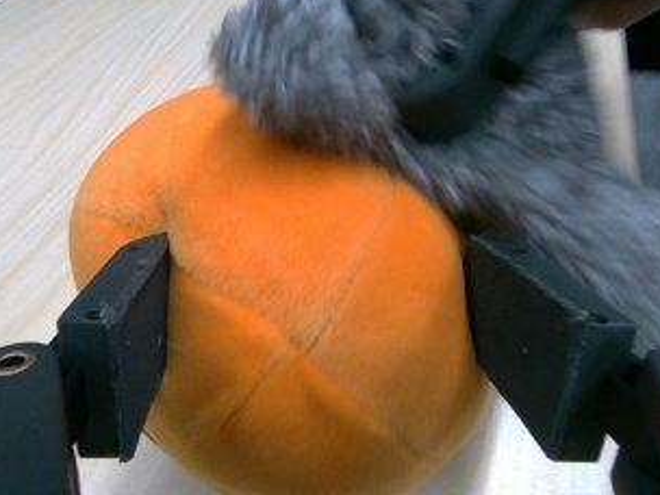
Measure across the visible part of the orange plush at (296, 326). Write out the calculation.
Physical size ~ 9.2 cm
Edges: (71, 217), (475, 414)
Size in pixels = sqrt((475 - 71)**2 + (414 - 217)**2) = 449 px
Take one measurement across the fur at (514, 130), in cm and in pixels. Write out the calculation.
Physical size ~ 4.0 cm
Edges: (459, 225), (572, 34)
Size in pixels = sqrt((572 - 459)**2 + (225 - 34)**2) = 222 px
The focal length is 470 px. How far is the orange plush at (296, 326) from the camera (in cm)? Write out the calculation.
Depth = focal length * physical size / size in pixels = 470 * 9.2 / 449 = 9.6 cm
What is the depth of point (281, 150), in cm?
10.3
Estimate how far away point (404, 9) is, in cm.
7.6
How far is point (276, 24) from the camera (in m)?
0.075
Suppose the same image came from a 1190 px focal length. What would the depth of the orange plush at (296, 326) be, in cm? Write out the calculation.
Depth = focal length * physical size / size in pixels = 1190 * 9.2 / 449 = 24.4 cm
